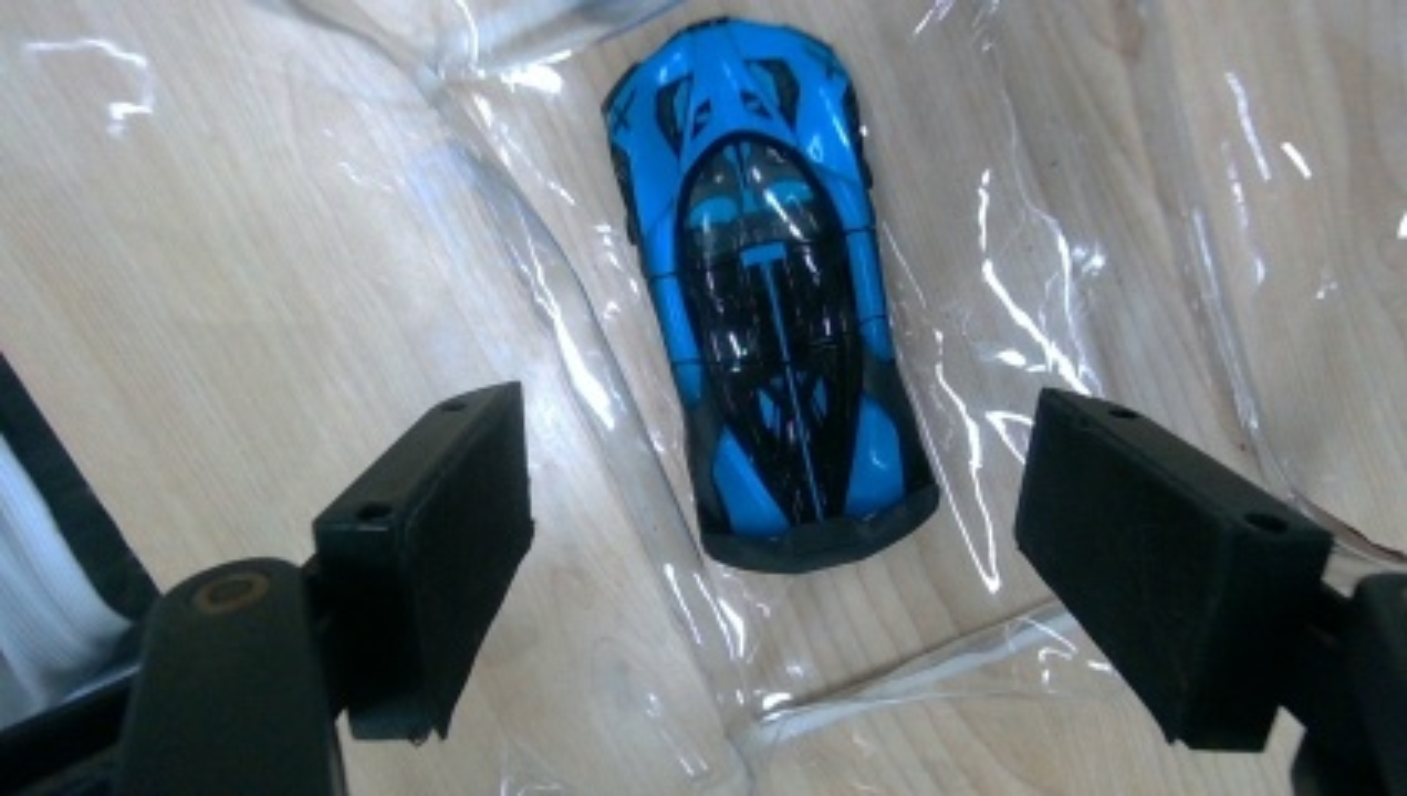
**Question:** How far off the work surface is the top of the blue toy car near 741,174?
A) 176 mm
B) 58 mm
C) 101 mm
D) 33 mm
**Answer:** D) 33 mm

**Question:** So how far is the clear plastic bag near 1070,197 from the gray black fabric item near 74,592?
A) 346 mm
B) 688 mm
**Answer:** A) 346 mm

